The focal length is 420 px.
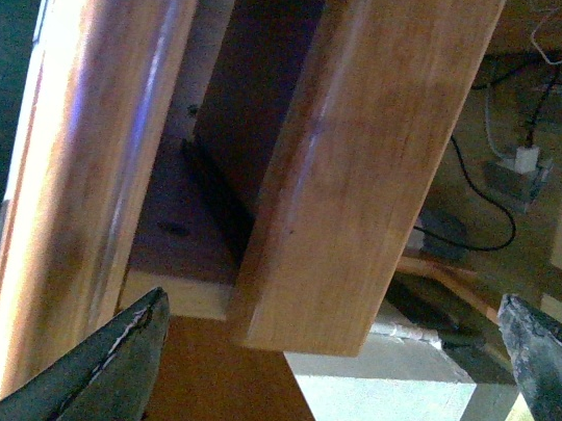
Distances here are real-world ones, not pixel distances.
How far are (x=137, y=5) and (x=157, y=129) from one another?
26 millimetres

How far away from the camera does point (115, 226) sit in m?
0.099

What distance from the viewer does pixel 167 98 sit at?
0.097 meters

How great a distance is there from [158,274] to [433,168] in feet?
0.300

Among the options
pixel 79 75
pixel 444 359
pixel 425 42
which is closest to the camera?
pixel 79 75

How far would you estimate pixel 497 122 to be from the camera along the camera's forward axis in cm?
88.8

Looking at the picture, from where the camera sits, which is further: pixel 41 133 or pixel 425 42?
pixel 425 42

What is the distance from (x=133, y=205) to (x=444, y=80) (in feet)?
0.307

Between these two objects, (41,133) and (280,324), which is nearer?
(41,133)

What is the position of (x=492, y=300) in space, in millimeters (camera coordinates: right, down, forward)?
(391, 167, 747)

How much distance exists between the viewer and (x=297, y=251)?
0.406ft

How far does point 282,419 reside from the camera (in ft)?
0.792

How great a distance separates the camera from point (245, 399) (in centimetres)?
24.4

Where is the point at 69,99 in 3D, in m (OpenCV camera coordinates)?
(-0.043, -0.023, 0.087)

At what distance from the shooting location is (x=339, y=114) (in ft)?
0.378

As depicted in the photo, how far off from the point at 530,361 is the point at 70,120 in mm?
110

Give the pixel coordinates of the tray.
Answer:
[369, 152]

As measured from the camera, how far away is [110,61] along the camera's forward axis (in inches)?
3.44
